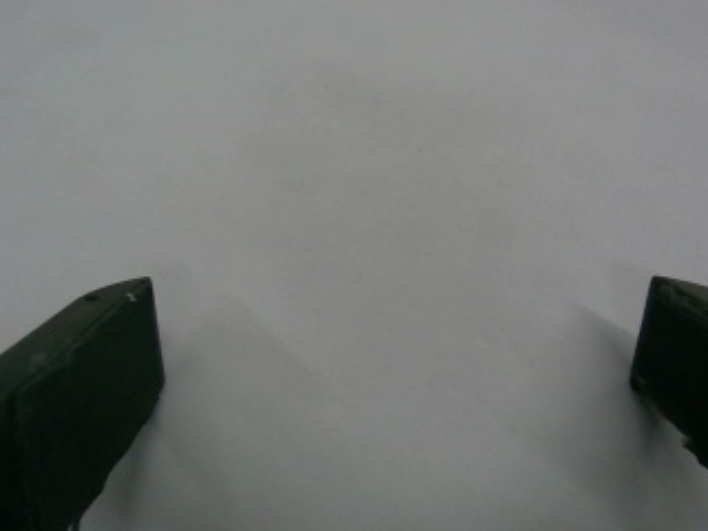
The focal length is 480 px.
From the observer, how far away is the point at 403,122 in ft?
0.410

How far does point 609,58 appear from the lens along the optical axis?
0.135 m

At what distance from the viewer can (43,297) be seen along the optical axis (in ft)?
0.343

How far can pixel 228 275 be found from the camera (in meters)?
0.107

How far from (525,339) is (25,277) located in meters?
0.110

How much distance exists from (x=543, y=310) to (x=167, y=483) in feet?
0.269

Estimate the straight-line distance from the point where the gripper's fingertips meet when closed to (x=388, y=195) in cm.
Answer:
2.3

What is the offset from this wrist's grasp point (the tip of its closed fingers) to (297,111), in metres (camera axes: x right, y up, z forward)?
(-0.023, 0.047, 0.014)

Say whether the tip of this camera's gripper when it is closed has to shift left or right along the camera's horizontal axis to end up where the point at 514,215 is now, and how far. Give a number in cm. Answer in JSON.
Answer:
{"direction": "right", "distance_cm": 2.9}

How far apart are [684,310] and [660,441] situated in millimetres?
34

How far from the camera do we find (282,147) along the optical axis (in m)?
0.122

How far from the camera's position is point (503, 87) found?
13.0 cm

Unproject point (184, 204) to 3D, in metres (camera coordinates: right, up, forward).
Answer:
(-0.040, 0.015, 0.115)

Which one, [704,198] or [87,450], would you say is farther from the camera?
[704,198]

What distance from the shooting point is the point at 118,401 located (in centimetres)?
7.1

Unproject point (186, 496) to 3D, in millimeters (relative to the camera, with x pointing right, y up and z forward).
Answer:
(-31, -42, 87)

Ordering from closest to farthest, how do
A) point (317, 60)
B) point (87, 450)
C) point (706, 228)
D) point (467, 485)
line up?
1. point (87, 450)
2. point (467, 485)
3. point (706, 228)
4. point (317, 60)

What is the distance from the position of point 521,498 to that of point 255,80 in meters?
0.118

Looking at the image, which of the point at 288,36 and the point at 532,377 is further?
the point at 288,36

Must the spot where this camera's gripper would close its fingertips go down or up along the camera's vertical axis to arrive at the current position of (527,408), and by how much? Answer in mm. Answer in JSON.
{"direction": "down", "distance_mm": 22}

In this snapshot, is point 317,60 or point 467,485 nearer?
point 467,485

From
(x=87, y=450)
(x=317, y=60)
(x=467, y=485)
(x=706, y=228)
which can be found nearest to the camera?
(x=87, y=450)

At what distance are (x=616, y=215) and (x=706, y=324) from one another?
0.049 meters

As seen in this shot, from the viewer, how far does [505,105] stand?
0.128 meters

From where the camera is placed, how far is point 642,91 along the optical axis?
5.09 inches

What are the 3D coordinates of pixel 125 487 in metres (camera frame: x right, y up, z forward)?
(-0.042, -0.041, 0.088)
